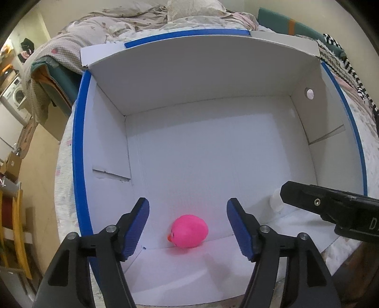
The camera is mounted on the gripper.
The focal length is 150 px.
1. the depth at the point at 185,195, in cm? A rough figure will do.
20cm.
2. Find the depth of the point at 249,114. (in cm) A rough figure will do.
22cm.
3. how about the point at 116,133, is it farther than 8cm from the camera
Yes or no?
Yes.
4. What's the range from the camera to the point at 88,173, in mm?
102mm.
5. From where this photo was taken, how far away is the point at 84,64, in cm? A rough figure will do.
10cm.
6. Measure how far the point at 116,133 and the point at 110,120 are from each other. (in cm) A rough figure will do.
2cm.
